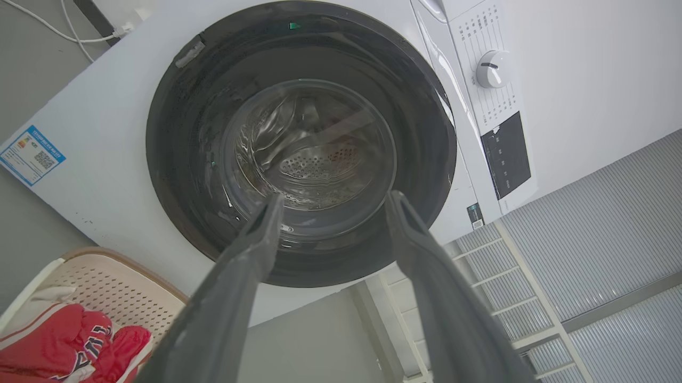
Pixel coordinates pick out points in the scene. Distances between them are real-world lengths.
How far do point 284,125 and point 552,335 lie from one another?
2.151m

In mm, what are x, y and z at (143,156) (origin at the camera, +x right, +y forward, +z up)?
(-324, 429, 46)

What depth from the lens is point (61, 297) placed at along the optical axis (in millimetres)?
406

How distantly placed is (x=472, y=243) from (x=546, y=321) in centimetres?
66.7

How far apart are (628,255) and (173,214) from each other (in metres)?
2.440

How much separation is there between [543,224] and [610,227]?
1.254ft

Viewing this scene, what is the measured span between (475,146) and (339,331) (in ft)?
4.095

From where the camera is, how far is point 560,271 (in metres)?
1.713

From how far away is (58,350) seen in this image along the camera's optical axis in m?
0.344

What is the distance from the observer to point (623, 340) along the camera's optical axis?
4.801 ft

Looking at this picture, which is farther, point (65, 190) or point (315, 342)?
point (315, 342)

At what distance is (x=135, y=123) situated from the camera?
40.5 cm

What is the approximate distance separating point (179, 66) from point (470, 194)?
530 millimetres

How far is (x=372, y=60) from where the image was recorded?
36.3cm

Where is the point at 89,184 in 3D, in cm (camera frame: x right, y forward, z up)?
(-44.0, 44.9, -0.2)

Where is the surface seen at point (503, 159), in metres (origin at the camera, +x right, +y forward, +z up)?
(0.313, 0.494, 0.045)

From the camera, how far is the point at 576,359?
1503 millimetres

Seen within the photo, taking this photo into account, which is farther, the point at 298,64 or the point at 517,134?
the point at 517,134

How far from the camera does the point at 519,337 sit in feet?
5.540

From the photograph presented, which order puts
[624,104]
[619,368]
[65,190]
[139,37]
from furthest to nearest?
[619,368]
[624,104]
[65,190]
[139,37]

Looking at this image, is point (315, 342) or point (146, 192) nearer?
point (146, 192)

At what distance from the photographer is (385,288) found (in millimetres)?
2013

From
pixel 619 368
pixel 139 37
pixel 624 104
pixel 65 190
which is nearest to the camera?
pixel 139 37
